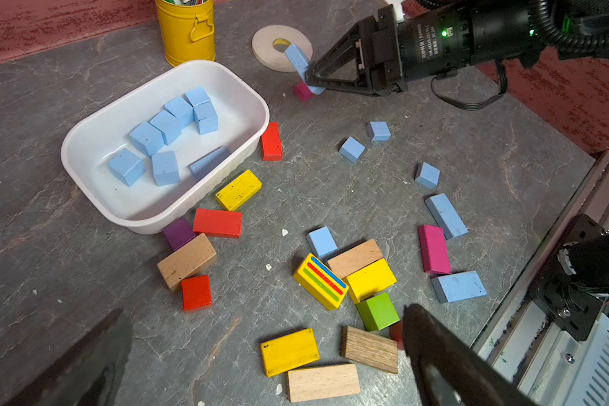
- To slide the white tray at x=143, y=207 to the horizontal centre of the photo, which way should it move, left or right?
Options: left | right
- right
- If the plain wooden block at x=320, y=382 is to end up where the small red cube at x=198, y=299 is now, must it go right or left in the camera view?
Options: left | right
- left
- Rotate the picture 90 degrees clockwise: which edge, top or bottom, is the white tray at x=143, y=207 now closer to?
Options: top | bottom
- top
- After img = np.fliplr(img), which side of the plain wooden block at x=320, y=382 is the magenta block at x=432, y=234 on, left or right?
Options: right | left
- left
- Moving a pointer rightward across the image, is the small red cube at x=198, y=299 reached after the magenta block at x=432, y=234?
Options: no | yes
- no
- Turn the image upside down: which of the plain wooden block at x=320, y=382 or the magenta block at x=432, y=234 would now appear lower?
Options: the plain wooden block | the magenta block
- the magenta block
